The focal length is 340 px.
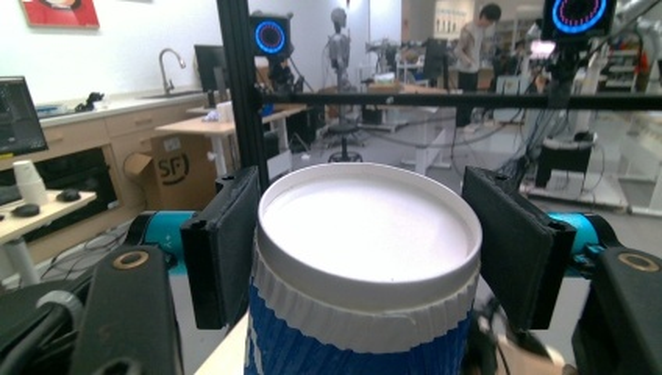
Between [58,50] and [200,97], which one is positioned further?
[200,97]

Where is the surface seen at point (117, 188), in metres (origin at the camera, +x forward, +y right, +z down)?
(2.528, -1.602, 0.009)

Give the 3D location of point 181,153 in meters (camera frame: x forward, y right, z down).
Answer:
(2.481, -1.097, -0.244)

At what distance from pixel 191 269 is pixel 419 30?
437.5cm

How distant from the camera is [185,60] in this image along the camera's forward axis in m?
3.251

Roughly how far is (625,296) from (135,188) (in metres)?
3.006

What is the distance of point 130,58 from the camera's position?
283.1cm

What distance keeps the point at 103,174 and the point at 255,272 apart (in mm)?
2884

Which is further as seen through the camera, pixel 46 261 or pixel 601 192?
pixel 601 192

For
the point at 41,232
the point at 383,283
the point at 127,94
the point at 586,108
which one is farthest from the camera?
the point at 127,94

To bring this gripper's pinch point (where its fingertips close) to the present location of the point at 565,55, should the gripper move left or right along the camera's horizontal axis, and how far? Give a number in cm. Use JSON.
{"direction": "right", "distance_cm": 53.9}

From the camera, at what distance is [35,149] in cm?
152.0

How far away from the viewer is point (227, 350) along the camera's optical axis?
62.6 cm

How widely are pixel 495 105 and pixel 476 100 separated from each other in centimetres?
5.1

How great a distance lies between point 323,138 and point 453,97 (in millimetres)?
3455

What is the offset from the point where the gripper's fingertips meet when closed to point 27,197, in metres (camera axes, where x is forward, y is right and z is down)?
(1.181, -1.181, 0.033)

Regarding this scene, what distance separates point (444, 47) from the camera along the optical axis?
2910 millimetres

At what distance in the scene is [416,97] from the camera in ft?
3.356

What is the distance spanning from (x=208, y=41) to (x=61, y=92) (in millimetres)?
1453

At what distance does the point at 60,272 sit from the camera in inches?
79.64

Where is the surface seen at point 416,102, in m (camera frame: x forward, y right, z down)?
(1.028, 0.257, -0.257)

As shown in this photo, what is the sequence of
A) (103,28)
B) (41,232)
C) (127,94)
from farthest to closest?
(127,94)
(103,28)
(41,232)

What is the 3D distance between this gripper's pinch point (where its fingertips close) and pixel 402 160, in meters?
3.575

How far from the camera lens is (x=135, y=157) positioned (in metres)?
2.477

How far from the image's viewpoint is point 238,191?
0.286 feet

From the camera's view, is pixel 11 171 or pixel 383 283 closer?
pixel 383 283

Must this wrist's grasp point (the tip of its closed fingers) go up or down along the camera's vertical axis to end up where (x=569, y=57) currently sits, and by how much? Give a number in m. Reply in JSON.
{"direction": "up", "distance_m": 0.311}
